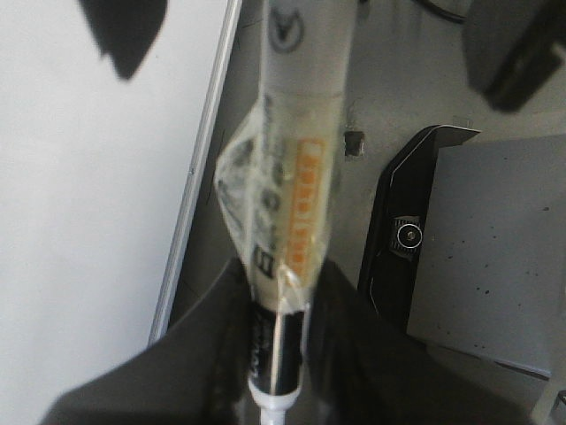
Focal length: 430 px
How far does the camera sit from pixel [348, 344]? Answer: It's 78 mm away.
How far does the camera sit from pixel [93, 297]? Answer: It's 351 mm away.
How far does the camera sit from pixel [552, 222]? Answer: It's 528 mm away.
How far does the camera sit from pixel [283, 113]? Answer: It's 78 mm away.
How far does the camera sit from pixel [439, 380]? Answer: It's 68 mm away.
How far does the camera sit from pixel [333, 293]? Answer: It's 96 mm away.
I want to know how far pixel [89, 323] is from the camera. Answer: Somewhere near 351 mm.
